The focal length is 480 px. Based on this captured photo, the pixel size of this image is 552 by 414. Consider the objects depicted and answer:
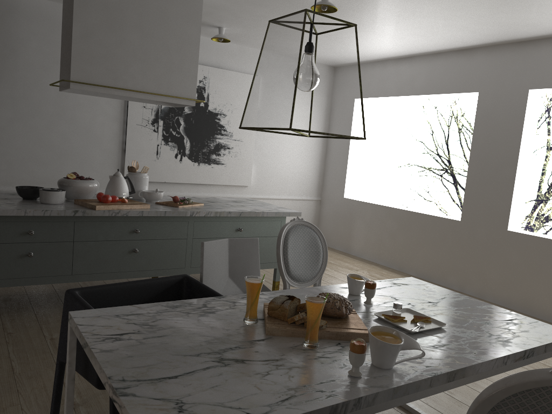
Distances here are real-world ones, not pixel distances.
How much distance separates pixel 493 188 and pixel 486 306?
101 inches

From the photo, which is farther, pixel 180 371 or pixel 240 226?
pixel 240 226

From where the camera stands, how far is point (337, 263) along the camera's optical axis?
17.9 ft

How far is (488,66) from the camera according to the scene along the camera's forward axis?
4.53m

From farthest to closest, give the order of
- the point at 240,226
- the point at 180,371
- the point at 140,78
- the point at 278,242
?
the point at 240,226 → the point at 140,78 → the point at 278,242 → the point at 180,371

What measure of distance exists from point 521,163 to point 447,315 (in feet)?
9.31

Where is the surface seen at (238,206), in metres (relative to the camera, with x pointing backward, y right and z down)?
(-3.90, -0.31, 0.00)

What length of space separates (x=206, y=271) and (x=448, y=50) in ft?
12.4

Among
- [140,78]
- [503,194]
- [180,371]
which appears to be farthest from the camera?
[503,194]

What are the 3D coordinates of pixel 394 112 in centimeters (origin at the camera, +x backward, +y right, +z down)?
(-602, 149, -119)

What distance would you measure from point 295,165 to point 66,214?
3.69 meters

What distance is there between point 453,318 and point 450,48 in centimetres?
356

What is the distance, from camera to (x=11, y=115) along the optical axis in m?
4.38

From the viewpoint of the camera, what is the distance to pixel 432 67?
5054mm

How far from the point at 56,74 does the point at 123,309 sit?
3592 mm

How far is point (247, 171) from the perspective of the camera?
229 inches

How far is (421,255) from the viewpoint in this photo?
16.9 ft

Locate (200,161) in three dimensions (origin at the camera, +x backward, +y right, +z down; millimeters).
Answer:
(-5448, -857, -513)

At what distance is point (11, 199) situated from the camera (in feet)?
10.2

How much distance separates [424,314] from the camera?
2011 millimetres

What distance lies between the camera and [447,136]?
5.37m

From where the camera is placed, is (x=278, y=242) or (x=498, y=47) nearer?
(x=278, y=242)

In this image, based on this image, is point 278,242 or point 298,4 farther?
point 298,4
